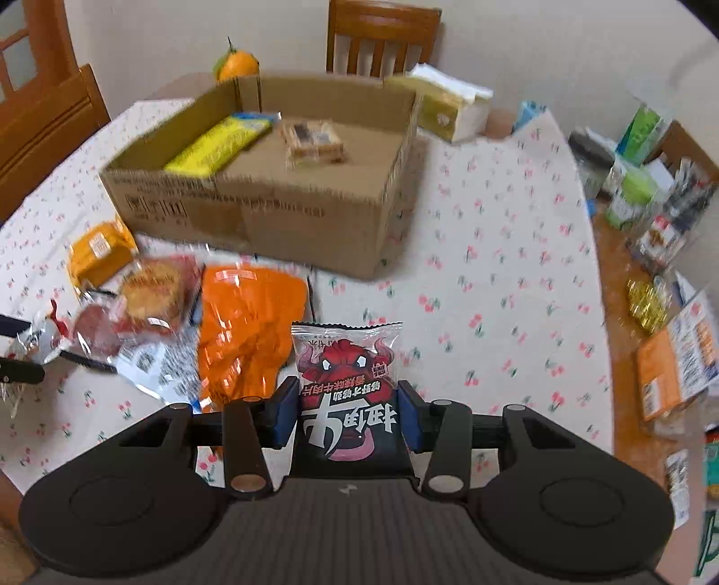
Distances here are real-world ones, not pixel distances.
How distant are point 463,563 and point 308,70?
1450 millimetres

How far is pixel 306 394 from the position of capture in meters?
0.130

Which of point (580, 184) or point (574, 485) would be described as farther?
point (580, 184)

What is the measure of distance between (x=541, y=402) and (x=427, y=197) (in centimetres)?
22.4

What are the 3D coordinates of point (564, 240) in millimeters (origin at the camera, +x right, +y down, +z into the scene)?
(237, -75, 305)

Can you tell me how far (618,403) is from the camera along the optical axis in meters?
0.208

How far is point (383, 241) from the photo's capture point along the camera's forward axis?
0.931 ft

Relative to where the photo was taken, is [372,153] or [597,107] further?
[597,107]

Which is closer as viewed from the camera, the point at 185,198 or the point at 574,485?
the point at 574,485

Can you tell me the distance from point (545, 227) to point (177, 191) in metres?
0.361

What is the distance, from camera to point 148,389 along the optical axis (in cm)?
19.9

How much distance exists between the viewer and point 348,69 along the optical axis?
989 mm

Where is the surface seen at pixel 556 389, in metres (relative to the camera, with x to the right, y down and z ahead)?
(0.160, 0.062, 0.215)

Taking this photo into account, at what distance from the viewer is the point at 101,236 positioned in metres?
0.240

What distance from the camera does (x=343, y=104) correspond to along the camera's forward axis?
0.367m

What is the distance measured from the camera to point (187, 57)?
3.562ft

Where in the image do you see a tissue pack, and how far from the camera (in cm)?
(449,107), 35.7 cm

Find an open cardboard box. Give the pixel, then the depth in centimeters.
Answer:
[269,216], 22.3 centimeters

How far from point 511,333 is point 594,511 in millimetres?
219
